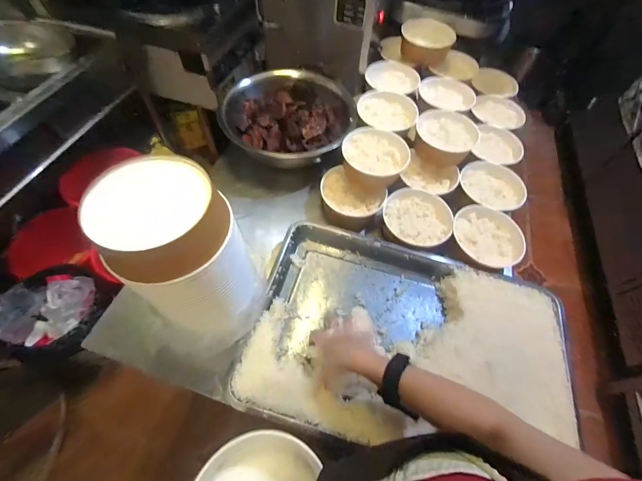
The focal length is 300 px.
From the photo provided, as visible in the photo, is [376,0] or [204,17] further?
[204,17]

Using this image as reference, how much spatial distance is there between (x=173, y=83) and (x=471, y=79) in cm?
129.5

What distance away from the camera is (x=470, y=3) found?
3.382 feet

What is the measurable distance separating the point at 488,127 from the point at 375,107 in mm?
369

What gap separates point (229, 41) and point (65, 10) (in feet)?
2.482

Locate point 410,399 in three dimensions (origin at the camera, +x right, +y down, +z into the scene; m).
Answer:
(0.119, 0.213, 0.405)

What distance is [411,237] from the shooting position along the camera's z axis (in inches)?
27.34

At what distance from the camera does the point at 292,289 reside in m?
0.641

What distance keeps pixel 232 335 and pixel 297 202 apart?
43.5cm

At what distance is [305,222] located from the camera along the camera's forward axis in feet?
2.243

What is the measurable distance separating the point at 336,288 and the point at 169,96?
54.19 inches

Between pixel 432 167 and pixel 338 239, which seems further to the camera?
pixel 432 167

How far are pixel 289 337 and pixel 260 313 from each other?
0.077 meters

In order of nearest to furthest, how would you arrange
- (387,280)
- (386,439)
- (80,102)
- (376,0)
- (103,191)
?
(103,191) → (386,439) → (387,280) → (376,0) → (80,102)

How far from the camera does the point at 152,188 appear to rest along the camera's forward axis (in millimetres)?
347

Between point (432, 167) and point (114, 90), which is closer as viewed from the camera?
point (432, 167)

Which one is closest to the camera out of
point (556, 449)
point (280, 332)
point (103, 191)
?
point (556, 449)

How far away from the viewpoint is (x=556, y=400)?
1.703 feet

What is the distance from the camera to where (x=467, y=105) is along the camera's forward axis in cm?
86.5

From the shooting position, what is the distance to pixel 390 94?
83.3cm

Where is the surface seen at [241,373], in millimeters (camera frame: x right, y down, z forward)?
(-135, 227, 515)

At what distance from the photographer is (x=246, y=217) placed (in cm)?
83.8

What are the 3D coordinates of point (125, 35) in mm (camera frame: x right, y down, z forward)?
(-822, -865, 1278)
